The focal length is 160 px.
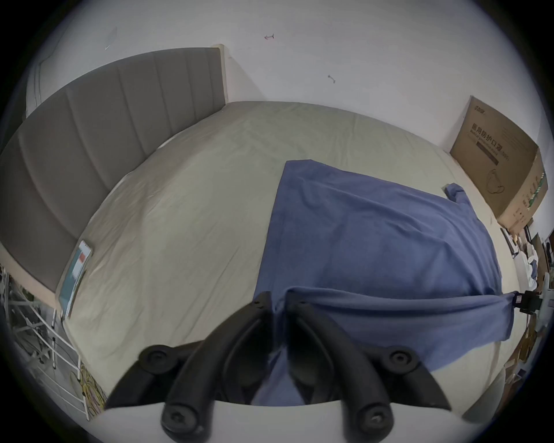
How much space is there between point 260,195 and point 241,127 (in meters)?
0.34

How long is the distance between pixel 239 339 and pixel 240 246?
152 mm

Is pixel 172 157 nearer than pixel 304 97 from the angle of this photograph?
Yes

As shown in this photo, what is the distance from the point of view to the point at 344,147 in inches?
15.11

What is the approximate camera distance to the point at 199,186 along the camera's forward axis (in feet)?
0.91

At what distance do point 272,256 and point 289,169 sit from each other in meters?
0.18

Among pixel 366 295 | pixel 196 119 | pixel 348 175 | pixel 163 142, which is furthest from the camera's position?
pixel 196 119

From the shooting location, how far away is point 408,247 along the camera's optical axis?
199mm

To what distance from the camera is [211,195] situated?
26.2 centimetres

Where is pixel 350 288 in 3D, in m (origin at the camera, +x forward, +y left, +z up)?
(0.166, -0.084, -0.076)

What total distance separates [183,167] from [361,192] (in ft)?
1.24

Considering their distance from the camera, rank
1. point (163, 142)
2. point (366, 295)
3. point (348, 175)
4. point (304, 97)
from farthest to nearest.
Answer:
1. point (304, 97)
2. point (163, 142)
3. point (348, 175)
4. point (366, 295)

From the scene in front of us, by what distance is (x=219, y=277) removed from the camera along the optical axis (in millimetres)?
178

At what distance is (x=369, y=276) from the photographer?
0.18m

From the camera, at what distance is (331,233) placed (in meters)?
0.22

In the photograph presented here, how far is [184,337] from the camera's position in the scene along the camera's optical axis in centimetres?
13.1

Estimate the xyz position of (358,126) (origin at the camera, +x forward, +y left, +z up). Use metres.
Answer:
(0.523, -0.319, 0.377)

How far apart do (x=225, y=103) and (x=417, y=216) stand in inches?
40.13

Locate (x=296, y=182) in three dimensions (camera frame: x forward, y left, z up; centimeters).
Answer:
(28.2, -3.4, 6.9)

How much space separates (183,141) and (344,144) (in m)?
0.48

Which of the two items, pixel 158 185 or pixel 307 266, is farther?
pixel 158 185

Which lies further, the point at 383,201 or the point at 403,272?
the point at 383,201

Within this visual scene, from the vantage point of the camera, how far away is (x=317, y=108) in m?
0.66
